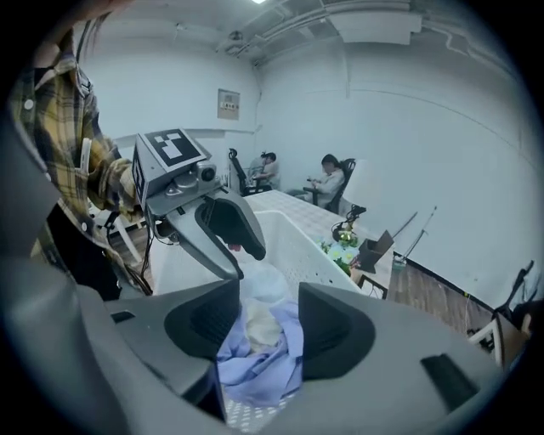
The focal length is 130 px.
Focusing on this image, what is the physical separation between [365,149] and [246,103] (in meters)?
2.038

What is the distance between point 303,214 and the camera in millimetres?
745

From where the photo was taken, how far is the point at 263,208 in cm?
77.9

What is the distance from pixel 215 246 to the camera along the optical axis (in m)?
0.118

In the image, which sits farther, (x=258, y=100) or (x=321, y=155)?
(x=258, y=100)

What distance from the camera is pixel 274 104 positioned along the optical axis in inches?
67.83

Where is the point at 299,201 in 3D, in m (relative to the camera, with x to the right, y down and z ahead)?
(0.195, -0.111, 0.901)

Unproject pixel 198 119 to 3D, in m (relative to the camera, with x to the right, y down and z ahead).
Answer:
(-1.064, -1.416, 1.435)

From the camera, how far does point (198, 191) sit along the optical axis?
14.4 centimetres

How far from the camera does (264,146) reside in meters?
2.164

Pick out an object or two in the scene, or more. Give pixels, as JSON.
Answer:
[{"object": "blue garment", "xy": [259, 361]}]

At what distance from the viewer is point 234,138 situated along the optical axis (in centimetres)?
199.0

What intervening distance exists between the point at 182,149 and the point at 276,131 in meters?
2.226

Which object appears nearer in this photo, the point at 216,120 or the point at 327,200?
the point at 327,200

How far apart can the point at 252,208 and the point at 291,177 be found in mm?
1443

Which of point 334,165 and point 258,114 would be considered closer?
point 334,165

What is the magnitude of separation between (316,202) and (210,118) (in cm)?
195.7

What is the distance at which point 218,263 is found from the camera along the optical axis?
11.1 centimetres
